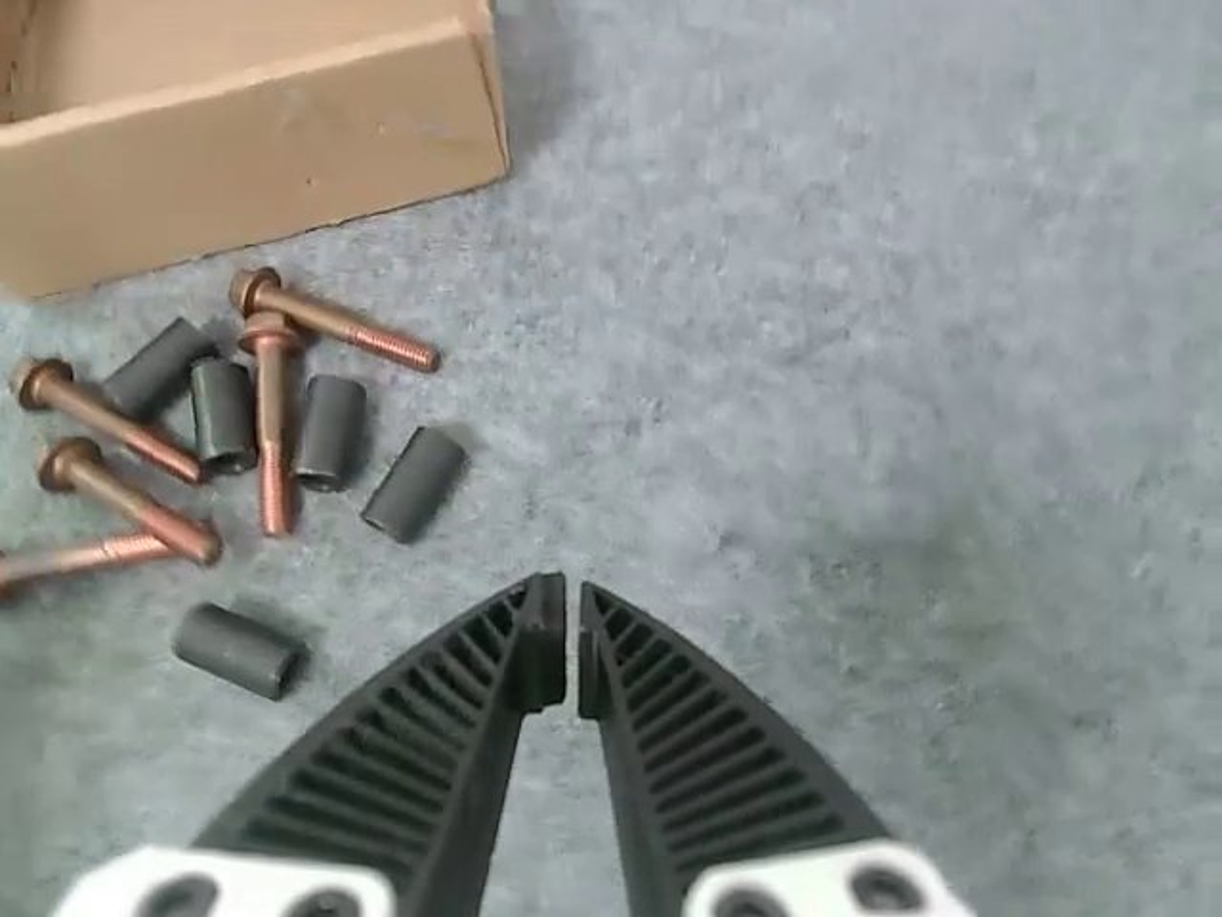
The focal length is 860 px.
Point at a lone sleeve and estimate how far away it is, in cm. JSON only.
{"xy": [243, 650], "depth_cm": 24.4}
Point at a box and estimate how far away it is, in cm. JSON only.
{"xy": [251, 155], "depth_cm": 27.9}
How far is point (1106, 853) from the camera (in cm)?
22.8
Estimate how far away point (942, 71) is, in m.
0.334
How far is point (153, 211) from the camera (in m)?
0.290
